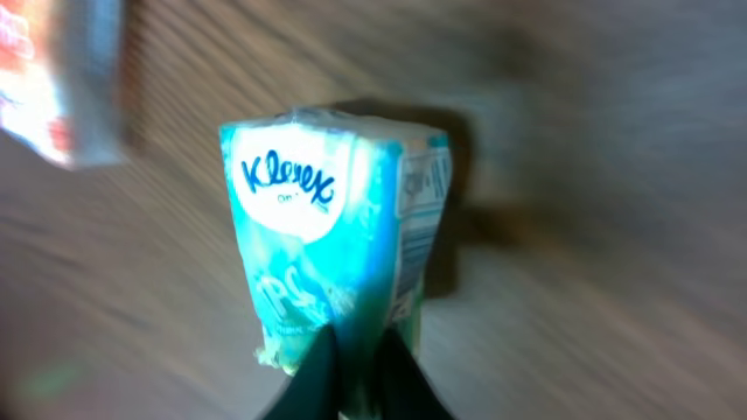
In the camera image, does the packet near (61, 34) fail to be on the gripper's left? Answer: no
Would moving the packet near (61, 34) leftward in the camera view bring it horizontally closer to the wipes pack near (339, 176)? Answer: no
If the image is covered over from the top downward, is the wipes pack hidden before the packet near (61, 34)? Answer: no
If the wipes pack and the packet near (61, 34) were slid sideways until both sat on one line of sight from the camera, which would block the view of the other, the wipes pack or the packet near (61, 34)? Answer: the wipes pack
